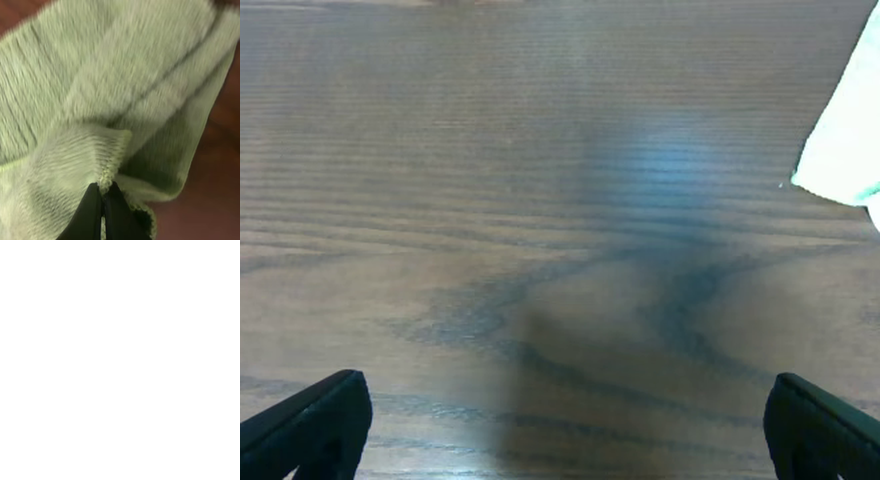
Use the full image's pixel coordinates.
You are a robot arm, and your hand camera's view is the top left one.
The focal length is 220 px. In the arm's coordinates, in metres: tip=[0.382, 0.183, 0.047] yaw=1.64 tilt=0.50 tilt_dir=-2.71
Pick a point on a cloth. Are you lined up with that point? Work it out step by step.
Cloth: pixel (62, 100)
Spot straight below the gripper: (115, 173)
Gap right in the image ~ -0.039 m
Gap up in the image ~ 0.051 m
Image right, in the arm's axes = (cos(yaw), sin(yaw)) = (cos(1.64), sin(1.64)) = (-0.069, 0.998)
Image up, in the arm's axes = (-sin(yaw), cos(yaw)) = (-0.998, -0.069)
Move = gap right * image right + gap up * image up = -0.039 * (-0.069, 0.998) + 0.051 * (-0.998, -0.069) = (-0.048, -0.042) m
New position = tip + move = (0.382, 0.183) + (-0.048, -0.042) = (0.334, 0.141) m
Distance to move = sqrt((-0.048)**2 + (-0.042)**2) = 0.064 m
Lined up (within 0.02 m)? 0.064 >= 0.02, so no
